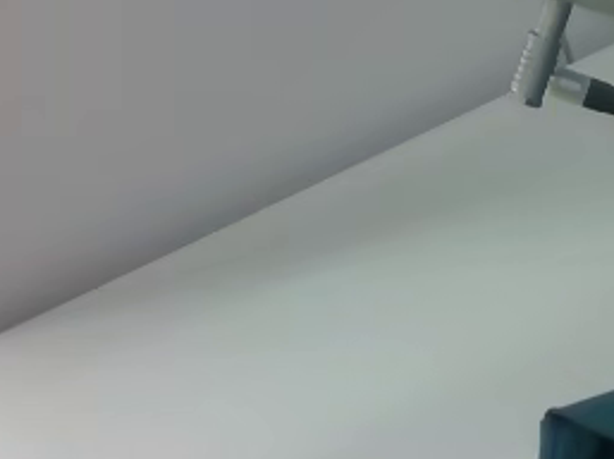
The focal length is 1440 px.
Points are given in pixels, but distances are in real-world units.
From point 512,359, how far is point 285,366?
11.4cm

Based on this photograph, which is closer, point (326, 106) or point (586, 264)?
point (586, 264)

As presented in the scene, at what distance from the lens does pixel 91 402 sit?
0.671 m

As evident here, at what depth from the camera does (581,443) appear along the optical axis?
1.490 feet

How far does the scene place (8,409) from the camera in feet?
2.299

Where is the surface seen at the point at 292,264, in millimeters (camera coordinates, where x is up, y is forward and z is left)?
(-17, 721, 7)

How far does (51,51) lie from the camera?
2.483ft

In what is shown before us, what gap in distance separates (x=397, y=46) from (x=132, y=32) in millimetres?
143

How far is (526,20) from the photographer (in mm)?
811

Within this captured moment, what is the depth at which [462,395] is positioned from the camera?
21.36 inches

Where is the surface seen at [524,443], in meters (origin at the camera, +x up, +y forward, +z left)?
(-0.075, 0.498, -0.075)

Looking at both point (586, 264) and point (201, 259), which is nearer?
point (586, 264)

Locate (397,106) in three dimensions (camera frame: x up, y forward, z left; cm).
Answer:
(6.9, 81.4, -5.1)

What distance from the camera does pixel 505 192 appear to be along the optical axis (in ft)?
2.279

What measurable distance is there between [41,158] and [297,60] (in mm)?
142

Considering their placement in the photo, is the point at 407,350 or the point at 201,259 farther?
the point at 201,259

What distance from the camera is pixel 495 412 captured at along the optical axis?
0.523 meters

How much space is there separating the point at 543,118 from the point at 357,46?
0.111 metres

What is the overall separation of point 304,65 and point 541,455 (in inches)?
14.97

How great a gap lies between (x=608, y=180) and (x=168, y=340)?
22.1 cm

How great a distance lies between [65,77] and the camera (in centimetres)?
76.4
